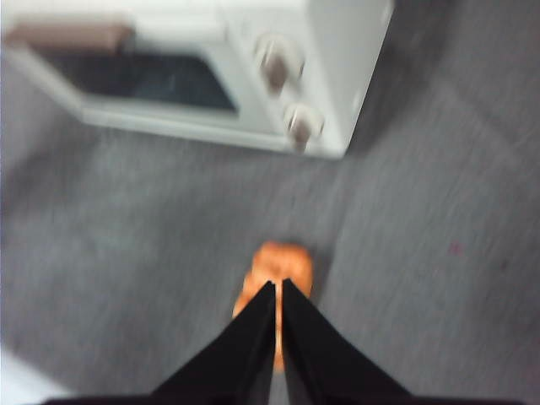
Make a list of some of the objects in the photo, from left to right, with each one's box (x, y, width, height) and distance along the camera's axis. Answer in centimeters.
1. white toaster oven: [2, 0, 391, 158], 27.8 cm
2. orange toy food: [233, 241, 79, 130], 33.4 cm

